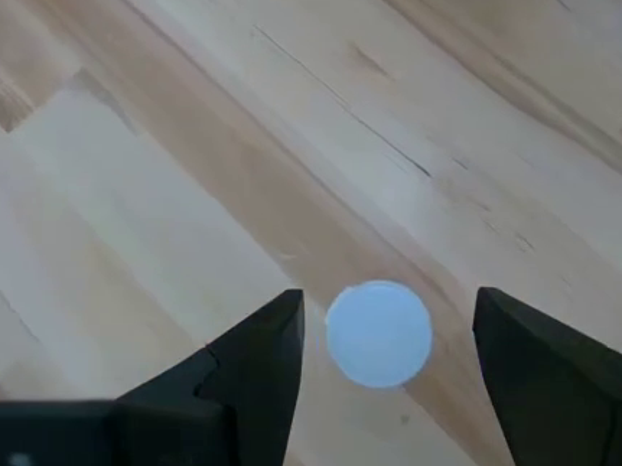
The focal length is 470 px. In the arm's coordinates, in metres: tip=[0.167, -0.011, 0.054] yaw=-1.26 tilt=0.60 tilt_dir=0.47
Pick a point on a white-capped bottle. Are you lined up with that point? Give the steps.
White-capped bottle: at (377, 333)
Where the gripper would land if lowered straight down: (395, 309)
Gap right in the image: about -0.005 m
Gap up in the image: about -0.006 m
Image right, in the arm's axes = (cos(yaw), sin(yaw)) = (cos(-1.26), sin(-1.26)) = (0.306, -0.952)
Image up, in the arm's axes = (-sin(yaw), cos(yaw)) = (0.952, 0.306)
Move = gap right * image right + gap up * image up = -0.005 * (0.306, -0.952) + (-0.006) * (0.952, 0.306) = (-0.007, 0.003) m
New position = tip + move = (0.167, -0.011) + (-0.007, 0.003) = (0.160, -0.008) m
Length of the move = sqrt((-0.007)^2 + 0.003^2) = 0.008 m
Lined up (within 0.02 m)? 0.008 < 0.02, so yes
